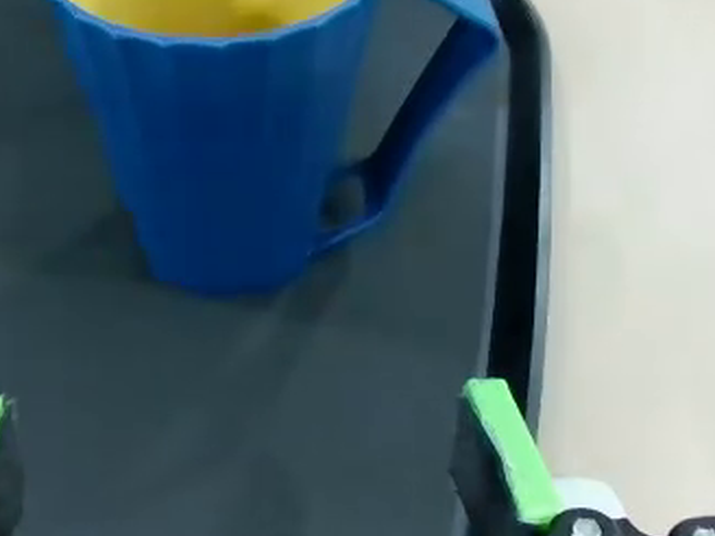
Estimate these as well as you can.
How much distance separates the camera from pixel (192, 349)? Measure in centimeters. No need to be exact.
23 cm.
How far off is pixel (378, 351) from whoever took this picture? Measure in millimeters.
240 mm.
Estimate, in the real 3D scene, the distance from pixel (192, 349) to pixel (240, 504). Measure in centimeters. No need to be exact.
5 cm.
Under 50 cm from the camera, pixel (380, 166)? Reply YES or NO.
YES.
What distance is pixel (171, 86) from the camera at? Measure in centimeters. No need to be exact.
16 cm.
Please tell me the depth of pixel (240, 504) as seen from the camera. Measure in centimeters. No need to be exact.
21 cm.
